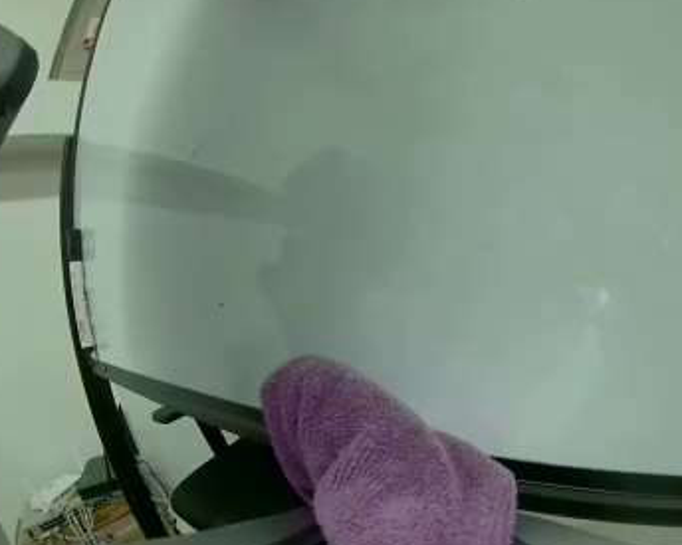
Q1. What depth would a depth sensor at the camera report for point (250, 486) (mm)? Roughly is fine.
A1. 603

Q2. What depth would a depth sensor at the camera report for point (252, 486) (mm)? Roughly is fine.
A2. 601

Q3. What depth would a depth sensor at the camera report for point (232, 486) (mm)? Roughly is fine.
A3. 606

